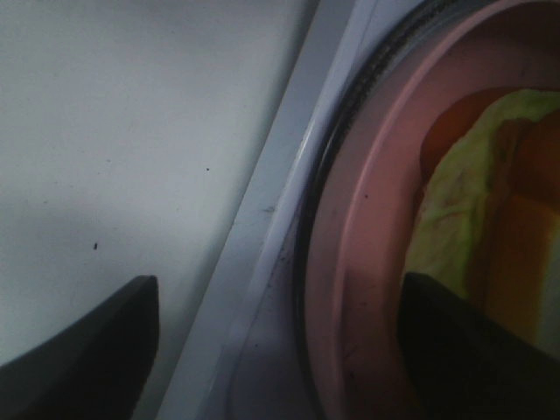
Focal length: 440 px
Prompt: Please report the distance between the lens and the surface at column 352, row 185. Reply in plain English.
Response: 0.121 m, roughly.

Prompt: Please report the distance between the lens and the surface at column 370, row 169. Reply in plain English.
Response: 0.119 m, roughly.

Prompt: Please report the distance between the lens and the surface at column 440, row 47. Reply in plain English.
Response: 0.127 m, roughly.

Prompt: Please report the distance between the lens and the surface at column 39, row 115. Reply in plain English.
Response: 0.157 m, roughly.

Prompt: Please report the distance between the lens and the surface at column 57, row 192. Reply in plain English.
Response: 0.164 m, roughly.

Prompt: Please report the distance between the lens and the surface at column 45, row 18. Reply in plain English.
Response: 0.153 m, roughly.

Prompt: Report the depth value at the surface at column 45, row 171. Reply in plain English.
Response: 0.161 m.

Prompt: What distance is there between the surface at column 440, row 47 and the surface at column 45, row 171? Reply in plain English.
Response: About 0.140 m.

